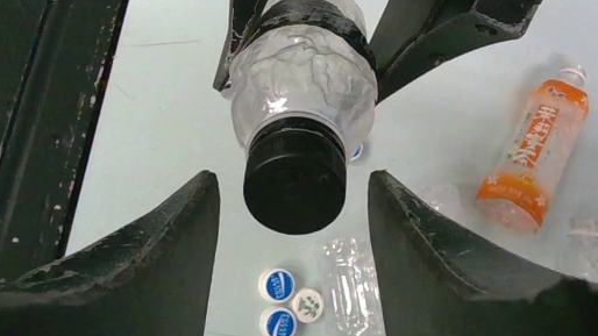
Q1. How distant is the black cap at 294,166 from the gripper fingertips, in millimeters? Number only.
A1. 12

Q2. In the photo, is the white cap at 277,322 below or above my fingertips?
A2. below

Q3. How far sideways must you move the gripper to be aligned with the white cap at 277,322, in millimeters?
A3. left 13

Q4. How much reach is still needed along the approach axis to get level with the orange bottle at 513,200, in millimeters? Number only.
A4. 167

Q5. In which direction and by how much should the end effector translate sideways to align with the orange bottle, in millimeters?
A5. right 215

